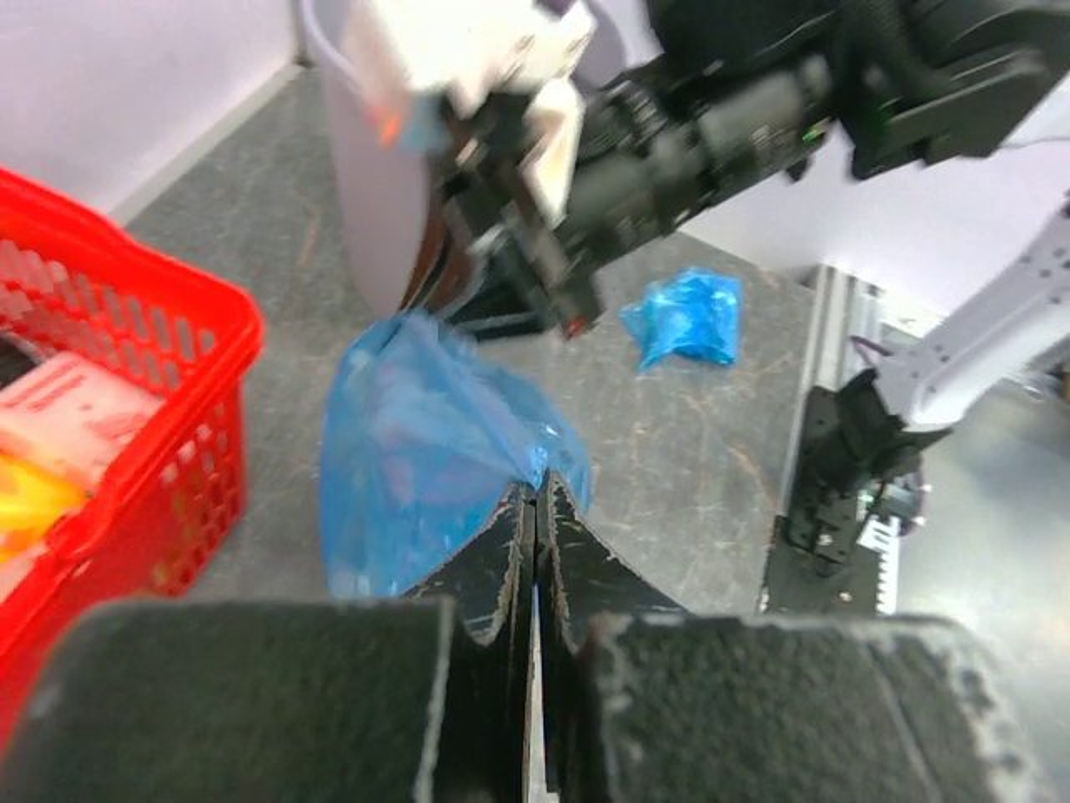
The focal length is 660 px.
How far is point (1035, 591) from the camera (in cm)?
66.5
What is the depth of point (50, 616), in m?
0.28
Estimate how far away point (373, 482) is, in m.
0.20
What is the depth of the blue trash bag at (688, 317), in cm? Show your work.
Physical span ~ 13.2 cm
Opposite edges: (623, 322), (738, 314)
Span in pixels = sqrt((738 - 623)**2 + (322 - 314)**2) = 115 px
Distance = focal length * physical span / span in pixels = 660 * 13.2 / 115 = 75.8 cm
